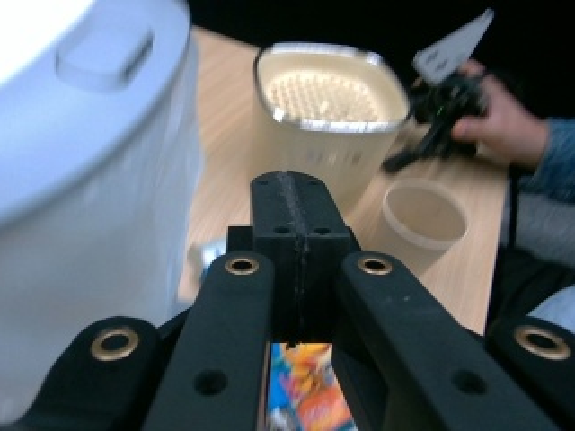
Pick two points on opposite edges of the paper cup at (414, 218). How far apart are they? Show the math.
Actual size ≈ 7.1 cm
Edges: (388, 189), (443, 251)
Size in the image = sqrt((443 - 388)^2 + (251 - 189)^2) = 83 px
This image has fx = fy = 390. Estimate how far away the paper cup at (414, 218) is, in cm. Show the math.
Distance from the camera = focal length * actual size / size in the image = 390 * 7.1 / 83 = 33.4 cm
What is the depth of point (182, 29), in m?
0.15
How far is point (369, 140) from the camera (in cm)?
33.5
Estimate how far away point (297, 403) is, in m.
0.28
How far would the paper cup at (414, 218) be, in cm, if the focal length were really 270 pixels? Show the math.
Distance from the camera = focal length * actual size / size in the image = 270 * 7.1 / 83 = 23.1 cm
